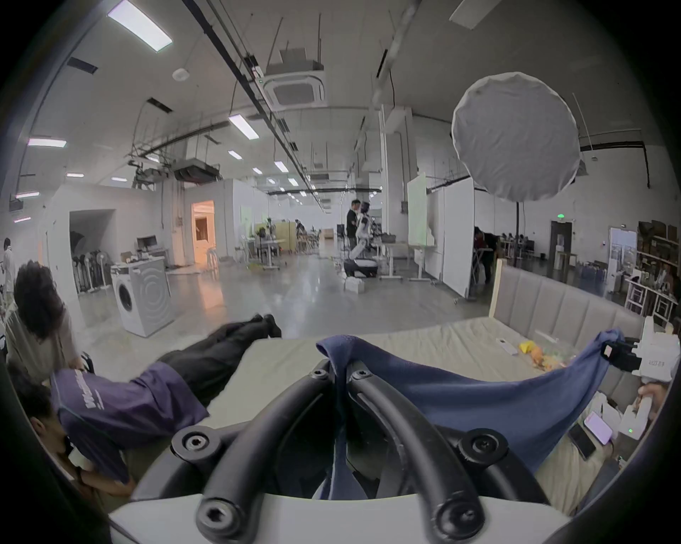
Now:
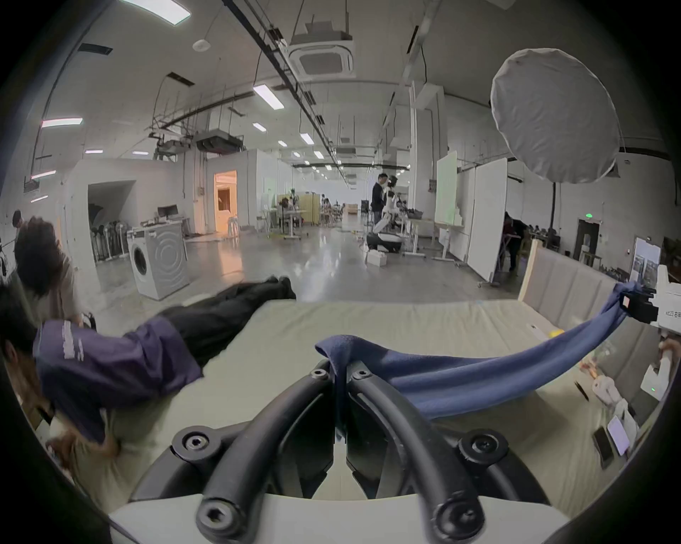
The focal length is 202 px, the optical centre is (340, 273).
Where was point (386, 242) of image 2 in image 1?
[363, 267]
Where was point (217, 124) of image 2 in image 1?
[194, 153]
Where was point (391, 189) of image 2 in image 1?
[364, 215]
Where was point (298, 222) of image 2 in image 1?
[275, 251]
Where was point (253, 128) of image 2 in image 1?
[229, 156]
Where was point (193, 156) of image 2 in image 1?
[171, 185]
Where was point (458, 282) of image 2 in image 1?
[435, 300]
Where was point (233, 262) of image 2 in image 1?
[214, 296]
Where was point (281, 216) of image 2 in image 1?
[258, 246]
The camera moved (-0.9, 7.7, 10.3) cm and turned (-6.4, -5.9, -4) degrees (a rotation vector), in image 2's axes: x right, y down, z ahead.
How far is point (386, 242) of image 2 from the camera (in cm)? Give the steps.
Same point in image 1: (363, 267)
Lens distortion: small
With the camera's turn undone = (363, 267) rotated by (6.4, 5.9, 4) degrees = (386, 246)
Shift in y = 246 - 242 = 4 px, too small to triangulate
Depth ≈ 385.2 cm
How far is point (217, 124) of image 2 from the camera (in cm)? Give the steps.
Same point in image 1: (194, 153)
Lens distortion: too large to triangulate
Depth ≈ 464.9 cm
